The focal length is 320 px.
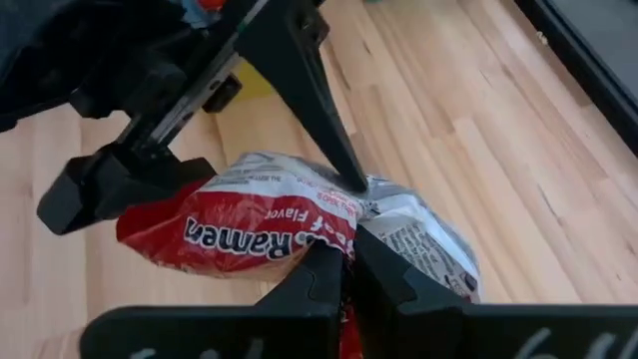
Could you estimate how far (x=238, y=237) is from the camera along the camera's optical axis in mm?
98

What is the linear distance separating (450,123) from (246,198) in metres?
0.288

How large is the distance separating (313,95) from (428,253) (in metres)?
0.072

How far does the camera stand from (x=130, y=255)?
281 millimetres

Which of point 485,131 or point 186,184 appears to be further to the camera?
point 485,131

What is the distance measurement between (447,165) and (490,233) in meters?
0.074

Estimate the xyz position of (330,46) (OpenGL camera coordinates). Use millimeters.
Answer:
(14, 154, -374)

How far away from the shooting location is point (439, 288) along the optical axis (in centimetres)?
6.4

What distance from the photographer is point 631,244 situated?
0.285 meters

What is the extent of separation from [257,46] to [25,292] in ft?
1.009

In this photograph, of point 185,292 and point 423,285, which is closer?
point 423,285

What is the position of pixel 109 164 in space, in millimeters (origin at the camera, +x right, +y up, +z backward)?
(-90, 7, -137)

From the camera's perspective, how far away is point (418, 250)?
11.6 centimetres

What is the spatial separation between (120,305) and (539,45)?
506 mm

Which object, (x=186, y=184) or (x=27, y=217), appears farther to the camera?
(x=27, y=217)

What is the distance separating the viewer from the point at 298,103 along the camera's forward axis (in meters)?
0.124

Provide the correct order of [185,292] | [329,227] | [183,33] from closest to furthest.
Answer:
[329,227] < [183,33] < [185,292]

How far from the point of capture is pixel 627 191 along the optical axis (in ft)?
0.997

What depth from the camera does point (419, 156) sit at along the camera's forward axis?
0.318 m

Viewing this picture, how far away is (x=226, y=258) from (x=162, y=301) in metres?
0.212

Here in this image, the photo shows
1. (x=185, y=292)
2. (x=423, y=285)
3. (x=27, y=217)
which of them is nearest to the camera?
(x=423, y=285)

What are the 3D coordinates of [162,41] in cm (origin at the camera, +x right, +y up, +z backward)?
(-6.2, 5.5, -12.7)

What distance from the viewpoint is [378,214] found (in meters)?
0.119
